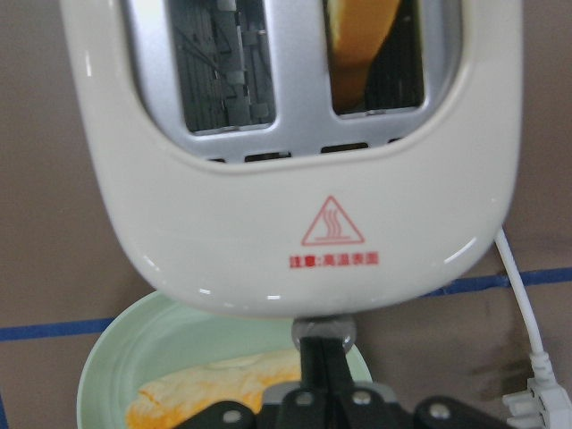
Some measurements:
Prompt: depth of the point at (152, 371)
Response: 0.287 meters

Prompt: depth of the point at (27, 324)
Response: 0.292 meters

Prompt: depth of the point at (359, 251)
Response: 0.118 meters

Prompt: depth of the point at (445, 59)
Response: 0.113 meters

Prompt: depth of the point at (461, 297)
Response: 0.285 meters

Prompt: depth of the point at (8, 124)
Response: 0.273 meters

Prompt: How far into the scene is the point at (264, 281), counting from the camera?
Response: 0.121 meters

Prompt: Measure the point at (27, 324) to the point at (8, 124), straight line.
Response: 0.140 meters

